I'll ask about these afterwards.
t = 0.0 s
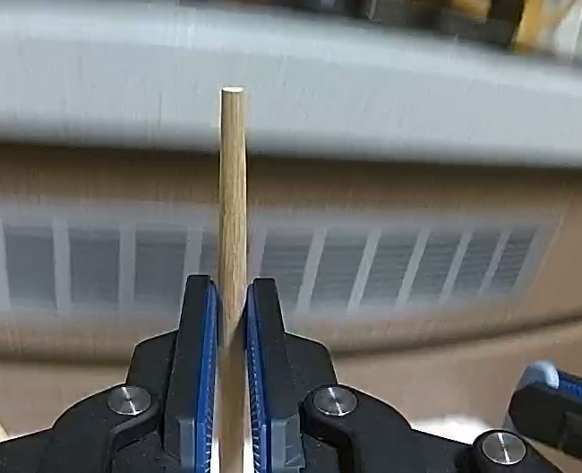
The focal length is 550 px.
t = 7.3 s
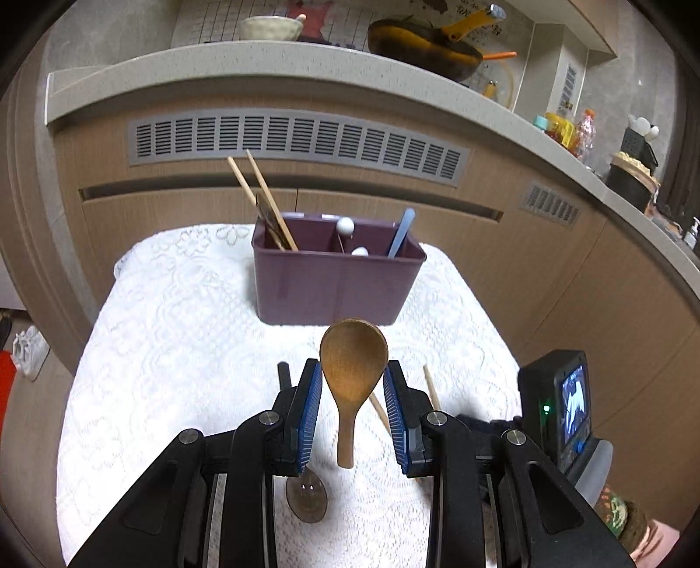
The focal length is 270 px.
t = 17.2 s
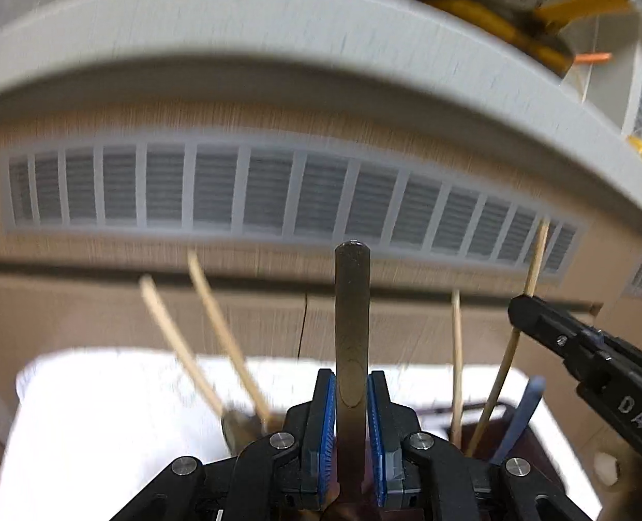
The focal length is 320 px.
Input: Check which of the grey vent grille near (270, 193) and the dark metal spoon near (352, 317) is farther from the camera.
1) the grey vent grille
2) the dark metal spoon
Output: 1) the grey vent grille
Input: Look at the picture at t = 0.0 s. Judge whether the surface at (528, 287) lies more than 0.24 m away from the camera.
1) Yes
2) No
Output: 1) Yes
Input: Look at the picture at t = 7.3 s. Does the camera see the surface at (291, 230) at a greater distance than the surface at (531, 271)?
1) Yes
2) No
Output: 2) No
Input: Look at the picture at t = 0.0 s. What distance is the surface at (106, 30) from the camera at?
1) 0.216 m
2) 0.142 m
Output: 1) 0.216 m
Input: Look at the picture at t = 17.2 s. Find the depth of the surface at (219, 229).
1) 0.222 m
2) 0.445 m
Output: 1) 0.222 m
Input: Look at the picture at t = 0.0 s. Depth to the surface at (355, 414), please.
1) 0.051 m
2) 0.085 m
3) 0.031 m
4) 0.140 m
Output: 2) 0.085 m
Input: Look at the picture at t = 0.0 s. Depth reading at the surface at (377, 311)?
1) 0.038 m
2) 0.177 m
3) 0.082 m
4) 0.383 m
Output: 4) 0.383 m
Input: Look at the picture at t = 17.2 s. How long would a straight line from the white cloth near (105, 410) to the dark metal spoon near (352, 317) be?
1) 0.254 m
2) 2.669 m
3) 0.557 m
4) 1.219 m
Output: 1) 0.254 m
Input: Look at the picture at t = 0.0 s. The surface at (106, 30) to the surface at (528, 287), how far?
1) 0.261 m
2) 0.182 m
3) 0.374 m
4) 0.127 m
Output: 3) 0.374 m
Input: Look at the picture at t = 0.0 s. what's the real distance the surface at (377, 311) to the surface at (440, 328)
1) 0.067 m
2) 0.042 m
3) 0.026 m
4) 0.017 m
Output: 1) 0.067 m
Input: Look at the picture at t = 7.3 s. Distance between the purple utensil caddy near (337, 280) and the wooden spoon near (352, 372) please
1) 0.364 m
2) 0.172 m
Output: 2) 0.172 m
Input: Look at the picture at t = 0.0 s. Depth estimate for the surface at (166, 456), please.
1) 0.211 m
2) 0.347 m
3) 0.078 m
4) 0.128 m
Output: 3) 0.078 m
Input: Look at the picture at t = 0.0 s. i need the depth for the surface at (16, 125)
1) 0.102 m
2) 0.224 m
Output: 2) 0.224 m
